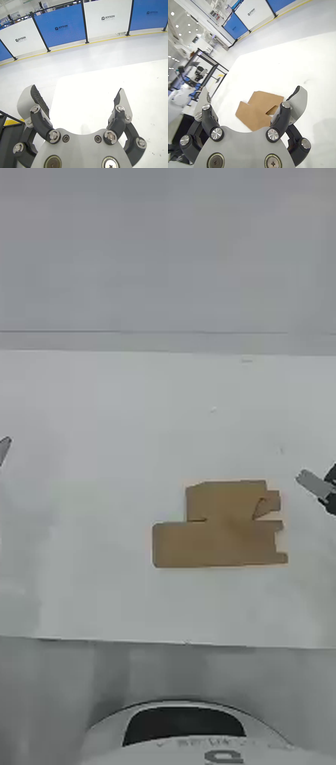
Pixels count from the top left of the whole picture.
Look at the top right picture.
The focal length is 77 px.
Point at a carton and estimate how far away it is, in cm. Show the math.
Position in the image: (257, 111)
Edges: (247, 127), (266, 92)
Apparent span = √((266 − 247)² + (127 − 92)²) = 40 px
True span ≈ 16.2 cm
Distance = focal length × true span ÷ apparent span = 77 × 16.2 ÷ 40 = 31.2 cm
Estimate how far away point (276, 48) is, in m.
0.440
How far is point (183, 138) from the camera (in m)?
0.065
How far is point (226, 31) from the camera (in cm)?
377.4
